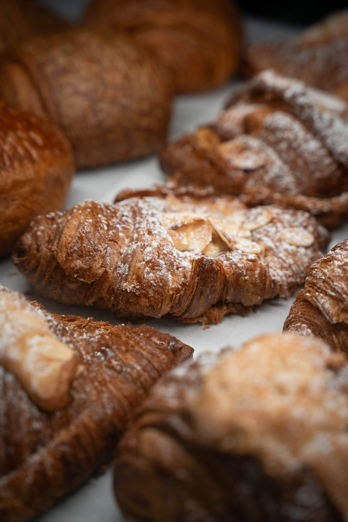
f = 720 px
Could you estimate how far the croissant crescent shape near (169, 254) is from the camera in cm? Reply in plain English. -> Its depth is about 29.8 cm.
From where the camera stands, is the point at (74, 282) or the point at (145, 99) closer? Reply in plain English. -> The point at (74, 282), it seems.
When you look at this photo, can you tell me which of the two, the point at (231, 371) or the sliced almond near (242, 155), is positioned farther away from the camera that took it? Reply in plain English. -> The sliced almond near (242, 155) is further.
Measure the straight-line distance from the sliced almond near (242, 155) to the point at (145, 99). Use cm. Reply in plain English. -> Around 7.1 cm, point to point.
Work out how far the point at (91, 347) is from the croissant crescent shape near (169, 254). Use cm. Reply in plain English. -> Looks like 5.6 cm.
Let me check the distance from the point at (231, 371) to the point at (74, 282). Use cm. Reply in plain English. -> Approximately 9.7 cm.
